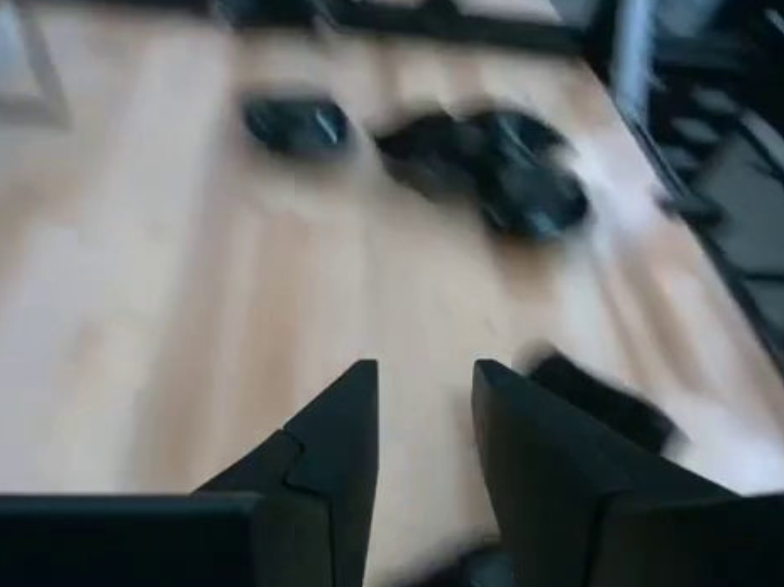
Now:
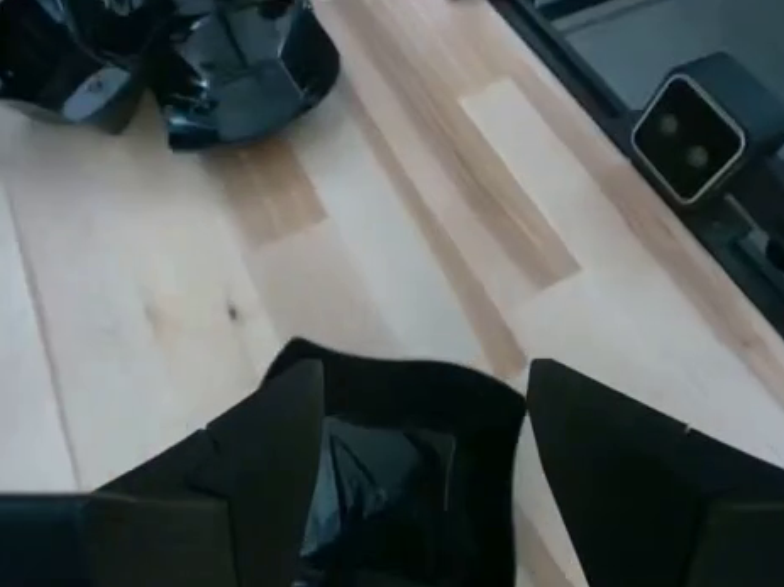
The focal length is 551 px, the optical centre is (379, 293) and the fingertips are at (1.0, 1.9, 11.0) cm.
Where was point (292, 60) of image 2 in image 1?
[562, 209]
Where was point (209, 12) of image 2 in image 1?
[530, 169]
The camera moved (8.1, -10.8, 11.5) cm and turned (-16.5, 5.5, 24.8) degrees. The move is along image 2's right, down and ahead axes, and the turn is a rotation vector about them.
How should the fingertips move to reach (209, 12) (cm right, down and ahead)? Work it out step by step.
Same point in image 1: (530, 169)
Lens distortion: small
With the camera's turn undone = (530, 169) rotated by (16.5, -5.5, -24.8) degrees = (382, -55)
Parallax in x = 382 - 209 = 173 px
Pixels from centre = 382 - 379 = 3 px
Depth = (focal length · move right - pixels from centre · move ahead) / parallax = (551 · 8.1 - 3 · 11.5) / 173 = (4463.1 - 34.5) / 173 = 4428.6 / 173 = 25.6 cm
Right of the camera ≈ -8.0 cm
Down from the camera ≈ -13.2 cm
From the fingertips = (right, down, depth) - fingertips = (-8.0, -13.2, 25.6) - (1.0, 1.9, 11.0) = (-9.0, -15.1, 14.6) cm
If I closed now, would that point be between the fingertips? no
